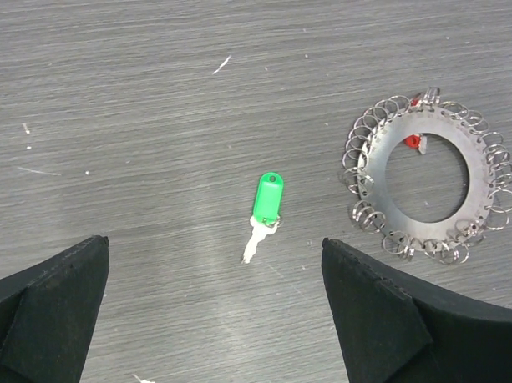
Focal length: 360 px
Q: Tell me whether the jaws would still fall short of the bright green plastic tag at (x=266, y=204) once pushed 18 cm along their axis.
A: No.
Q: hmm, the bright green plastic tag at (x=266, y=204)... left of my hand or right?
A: The lateral correction needed for the bright green plastic tag at (x=266, y=204) is to the right.
